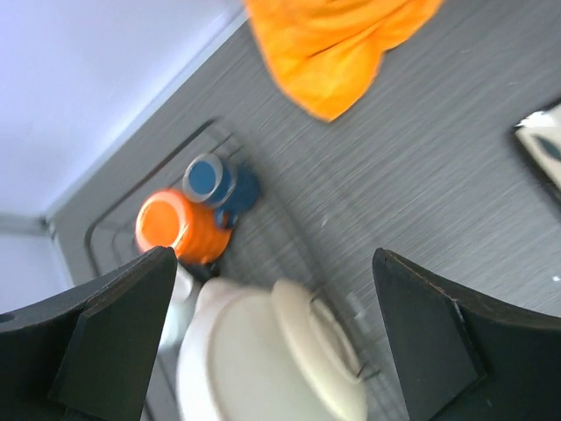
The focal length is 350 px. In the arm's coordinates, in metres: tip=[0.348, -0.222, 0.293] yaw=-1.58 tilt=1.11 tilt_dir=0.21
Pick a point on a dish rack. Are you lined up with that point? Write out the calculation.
Dish rack: pixel (269, 249)
Spot straight below the gripper: (374, 268)
Error right in the image: about -0.134 m
Error up in the image: about 0.028 m
Image right, in the arm's axes = (cos(yaw), sin(yaw)) = (cos(-1.58), sin(-1.58)) = (-0.009, -1.000)
Image up, in the arm's axes = (-sin(yaw), cos(yaw)) = (1.000, -0.009)
Move = error right * image right + error up * image up = -0.134 * (-0.009, -1.000) + 0.028 * (1.000, -0.009) = (0.029, 0.134) m
Target = tip + move = (0.348, -0.222) + (0.029, 0.134) = (0.377, -0.088) m
Length of the move = sqrt(0.029^2 + 0.134^2) = 0.137 m
Lined up (within 0.02 m)? 0.137 >= 0.02, so no
